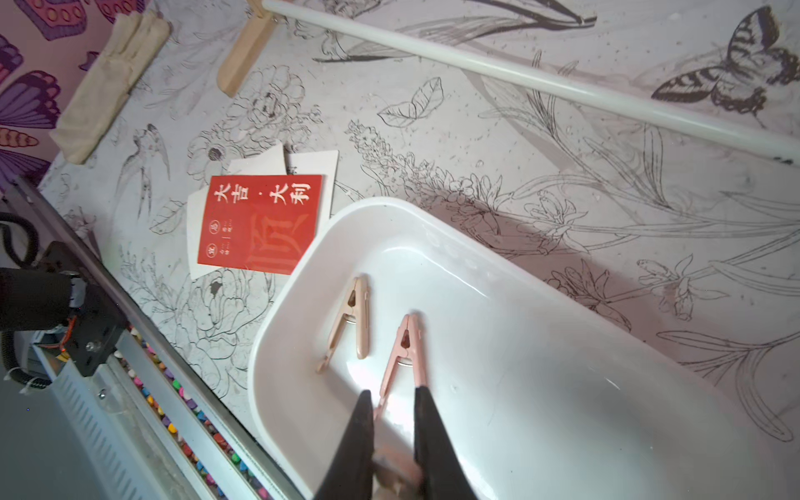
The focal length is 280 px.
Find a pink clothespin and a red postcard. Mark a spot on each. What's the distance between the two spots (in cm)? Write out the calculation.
Pink clothespin: at (406, 349), depth: about 21.2 cm
Red postcard: at (259, 217), depth: about 29.0 cm
Offset across the image: about 17.8 cm
Depth offset = 29.0 - 21.2 = 7.8 cm
Distance = sqrt(offset across the image^2 + depth offset^2) = sqrt(17.8^2 + 7.8^2) = 19.4 cm
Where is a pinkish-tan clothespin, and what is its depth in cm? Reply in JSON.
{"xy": [354, 308], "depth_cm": 23.0}
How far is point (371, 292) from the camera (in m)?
0.238
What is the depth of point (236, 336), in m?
0.274
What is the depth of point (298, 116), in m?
0.312
